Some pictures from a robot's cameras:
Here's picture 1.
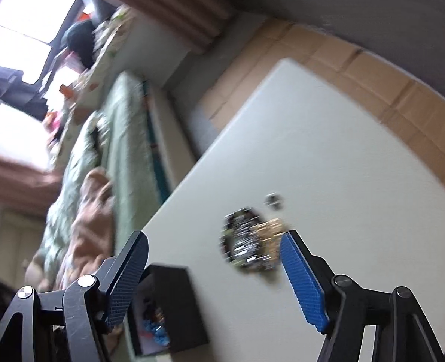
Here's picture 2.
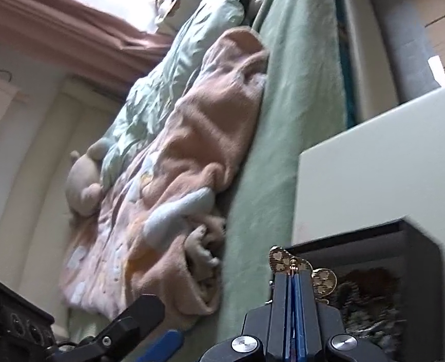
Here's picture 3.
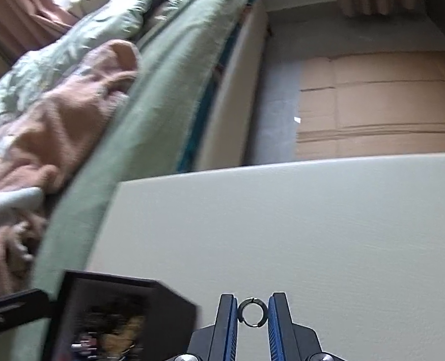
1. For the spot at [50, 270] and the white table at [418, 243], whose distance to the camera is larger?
spot at [50, 270]
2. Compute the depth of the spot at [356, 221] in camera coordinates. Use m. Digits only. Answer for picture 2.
0.24
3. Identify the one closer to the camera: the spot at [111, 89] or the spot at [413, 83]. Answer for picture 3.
spot at [111, 89]
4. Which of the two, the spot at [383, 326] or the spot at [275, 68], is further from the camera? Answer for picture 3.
spot at [275, 68]
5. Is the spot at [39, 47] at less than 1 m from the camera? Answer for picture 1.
No
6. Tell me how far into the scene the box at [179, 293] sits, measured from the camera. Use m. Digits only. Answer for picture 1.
0.27
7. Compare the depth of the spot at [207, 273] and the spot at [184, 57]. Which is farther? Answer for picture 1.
spot at [184, 57]
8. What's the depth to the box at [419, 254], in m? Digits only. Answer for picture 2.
0.14
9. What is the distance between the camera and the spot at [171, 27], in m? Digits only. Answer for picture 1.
1.19
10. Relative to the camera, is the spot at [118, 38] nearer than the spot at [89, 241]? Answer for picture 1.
No
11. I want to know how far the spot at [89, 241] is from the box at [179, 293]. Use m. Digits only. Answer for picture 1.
0.40
